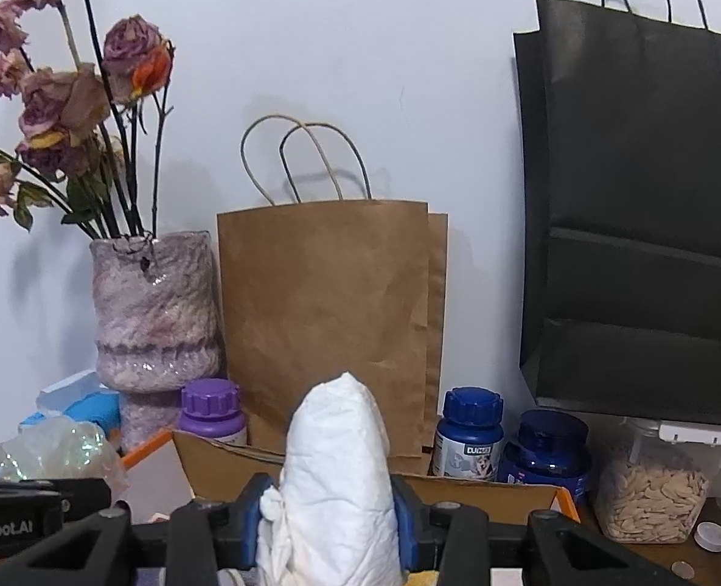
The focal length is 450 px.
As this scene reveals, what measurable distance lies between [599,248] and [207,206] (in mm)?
390

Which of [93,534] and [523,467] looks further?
[523,467]

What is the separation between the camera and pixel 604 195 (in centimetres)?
28.4

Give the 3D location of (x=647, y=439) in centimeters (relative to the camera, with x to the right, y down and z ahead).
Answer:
(23.1, 10.3, 29.3)

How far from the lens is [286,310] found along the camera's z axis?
0.393m

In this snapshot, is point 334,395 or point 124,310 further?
point 124,310

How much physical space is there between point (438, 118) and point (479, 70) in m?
0.067

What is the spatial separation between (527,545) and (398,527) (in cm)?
3.7

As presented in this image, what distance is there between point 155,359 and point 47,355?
0.358 meters

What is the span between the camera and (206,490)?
0.350m

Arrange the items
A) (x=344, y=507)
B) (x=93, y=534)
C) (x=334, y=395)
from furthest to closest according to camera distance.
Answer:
(x=334, y=395) → (x=344, y=507) → (x=93, y=534)

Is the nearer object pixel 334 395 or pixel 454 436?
pixel 334 395

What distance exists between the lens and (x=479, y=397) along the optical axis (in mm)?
385

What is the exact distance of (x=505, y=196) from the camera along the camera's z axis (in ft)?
1.329

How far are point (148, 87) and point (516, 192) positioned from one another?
0.319 meters

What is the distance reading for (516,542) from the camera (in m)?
0.082

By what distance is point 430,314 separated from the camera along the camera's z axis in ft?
1.288

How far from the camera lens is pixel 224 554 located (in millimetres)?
80

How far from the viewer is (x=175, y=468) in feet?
1.117

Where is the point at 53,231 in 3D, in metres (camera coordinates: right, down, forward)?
(-0.438, -0.110, 0.546)

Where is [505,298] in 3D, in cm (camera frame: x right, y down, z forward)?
(13.7, 0.2, 41.5)

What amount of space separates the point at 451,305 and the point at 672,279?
0.211 metres

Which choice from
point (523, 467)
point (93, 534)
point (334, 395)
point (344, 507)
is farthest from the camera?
point (523, 467)
